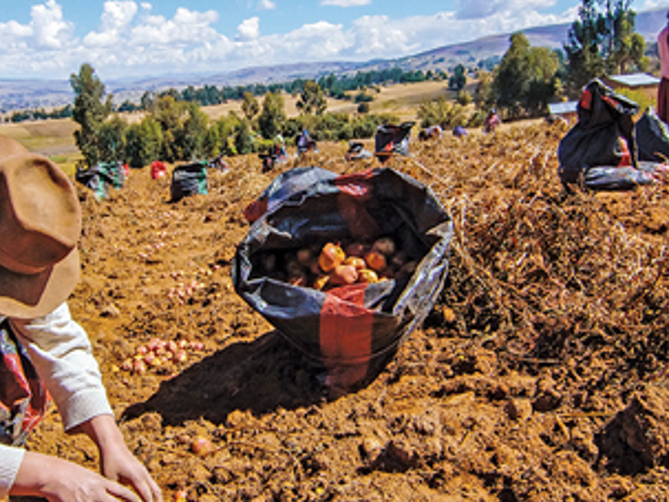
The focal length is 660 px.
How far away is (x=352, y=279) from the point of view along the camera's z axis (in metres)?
3.10

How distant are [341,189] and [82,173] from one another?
34.0 ft

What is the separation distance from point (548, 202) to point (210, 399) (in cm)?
227

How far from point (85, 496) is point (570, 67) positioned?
171 ft

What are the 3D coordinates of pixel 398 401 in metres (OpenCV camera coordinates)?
(0.27, 0.65, 2.87)

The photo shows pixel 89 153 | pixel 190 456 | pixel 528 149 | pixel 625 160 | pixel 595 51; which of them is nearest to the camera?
pixel 190 456

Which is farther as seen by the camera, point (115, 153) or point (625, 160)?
point (115, 153)

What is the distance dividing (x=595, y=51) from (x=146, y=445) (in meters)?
50.0

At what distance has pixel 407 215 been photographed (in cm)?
347

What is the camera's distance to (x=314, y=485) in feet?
7.67

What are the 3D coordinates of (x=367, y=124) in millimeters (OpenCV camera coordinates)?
(2644, -10856, 58933)

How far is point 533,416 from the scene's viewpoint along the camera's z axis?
2.56m

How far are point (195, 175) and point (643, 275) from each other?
864 centimetres

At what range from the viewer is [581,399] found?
8.50 ft

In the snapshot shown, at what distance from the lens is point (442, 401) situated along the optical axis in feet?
9.25

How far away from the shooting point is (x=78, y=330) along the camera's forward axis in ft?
7.35

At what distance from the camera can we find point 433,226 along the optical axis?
3.29 metres

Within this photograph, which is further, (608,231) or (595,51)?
(595,51)

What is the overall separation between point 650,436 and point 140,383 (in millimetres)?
2398

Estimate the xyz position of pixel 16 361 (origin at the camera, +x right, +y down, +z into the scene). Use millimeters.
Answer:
(-1321, 457, 2623)

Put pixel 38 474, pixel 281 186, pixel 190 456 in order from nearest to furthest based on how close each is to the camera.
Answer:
pixel 38 474 < pixel 190 456 < pixel 281 186

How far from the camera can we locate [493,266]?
363 centimetres
